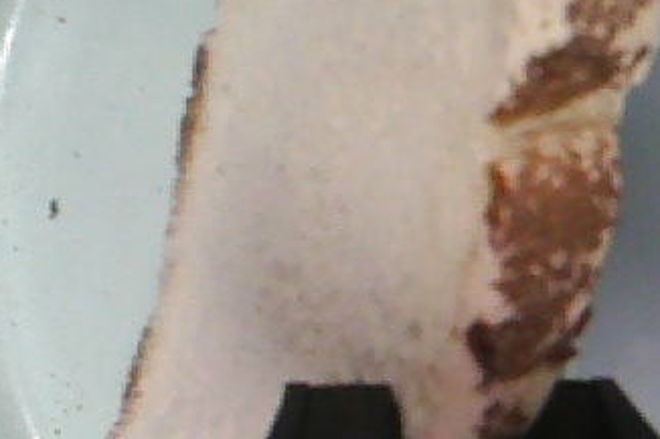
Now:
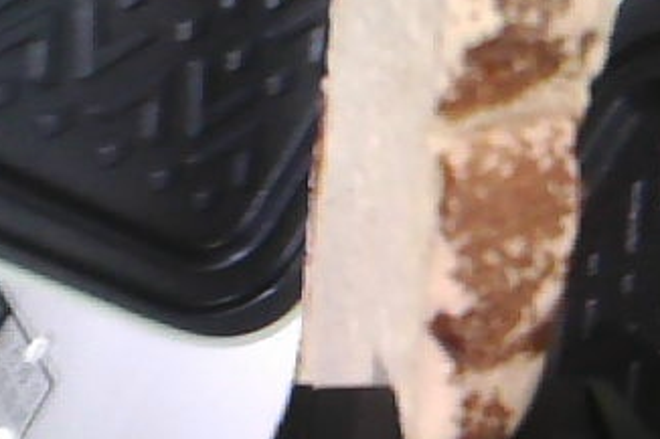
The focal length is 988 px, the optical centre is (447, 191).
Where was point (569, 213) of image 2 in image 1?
moved
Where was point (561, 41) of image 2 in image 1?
moved
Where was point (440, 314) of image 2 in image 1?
moved
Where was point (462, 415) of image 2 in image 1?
moved
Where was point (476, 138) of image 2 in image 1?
moved
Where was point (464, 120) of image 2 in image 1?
moved
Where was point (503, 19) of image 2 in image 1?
moved
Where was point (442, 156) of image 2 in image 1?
moved
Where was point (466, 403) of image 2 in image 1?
moved
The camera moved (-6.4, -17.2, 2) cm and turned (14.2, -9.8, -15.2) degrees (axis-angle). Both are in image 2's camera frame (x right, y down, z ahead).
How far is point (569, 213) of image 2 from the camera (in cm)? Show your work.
Match in image 1: it moved, so can't triangulate
Depth by eye: about 9.2 cm
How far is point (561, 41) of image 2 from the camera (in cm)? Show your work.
Match in image 1: it moved, so can't triangulate
Depth by eye: about 8.5 cm
